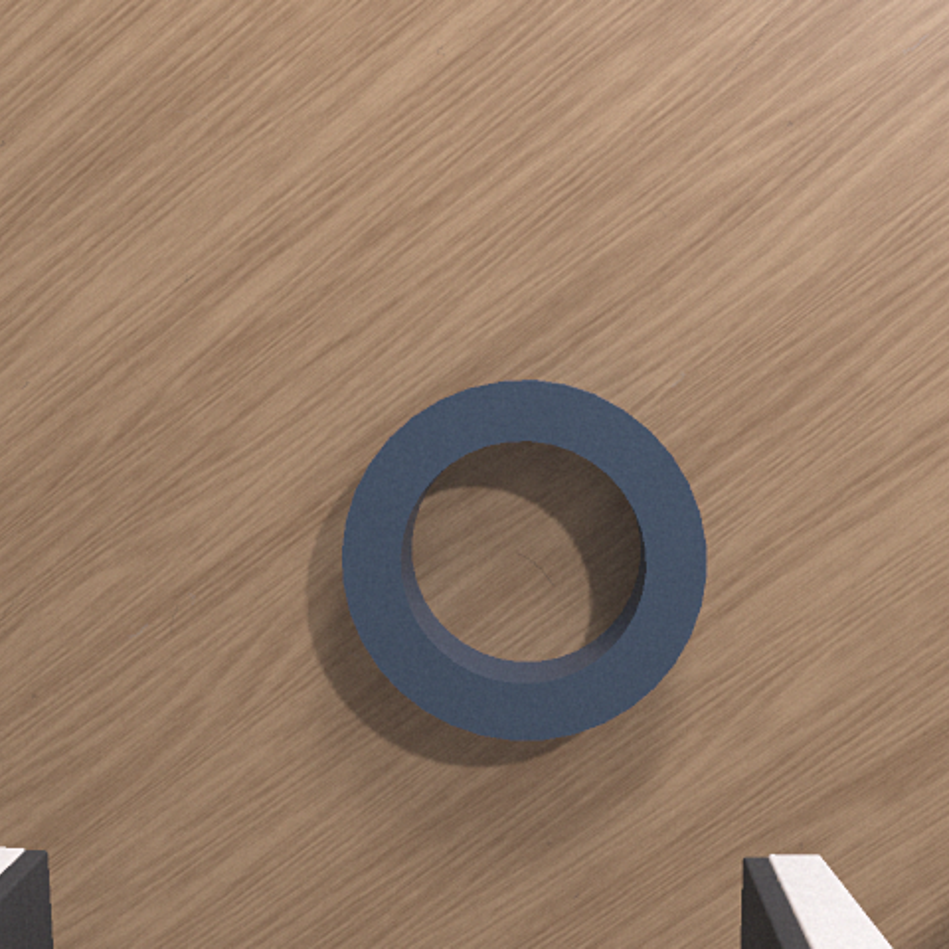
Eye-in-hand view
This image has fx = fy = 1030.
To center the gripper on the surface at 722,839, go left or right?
Easy: right.

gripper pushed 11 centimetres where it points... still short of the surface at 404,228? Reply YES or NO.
YES

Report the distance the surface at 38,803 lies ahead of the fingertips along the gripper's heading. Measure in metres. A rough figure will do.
Around 0.25 metres to go.

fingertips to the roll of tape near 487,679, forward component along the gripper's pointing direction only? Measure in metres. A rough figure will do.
Roughly 0.22 metres ahead of the tips.

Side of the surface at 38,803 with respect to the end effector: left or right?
Should be left.

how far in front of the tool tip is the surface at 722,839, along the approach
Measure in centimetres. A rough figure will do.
I'd say 24 centimetres.

